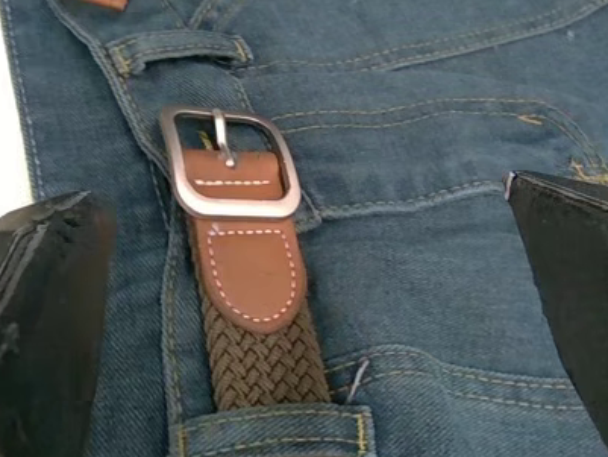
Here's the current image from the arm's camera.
From the camera's viewpoint, the farther of the spot at pixel column 206, row 365 and the spot at pixel column 360, row 91 is the spot at pixel column 360, row 91.
Measured in 3D, the distance from the spot at pixel column 119, row 193 to the spot at pixel column 360, row 91 is 9.1 cm.
The distance from the spot at pixel column 596, row 34 to the spot at pixel column 426, row 76 is 9.1 cm.
The depth at the spot at pixel column 319, row 292 is 16.0 cm.
From the lens, the spot at pixel column 310, row 248 is about 16.7 cm away.
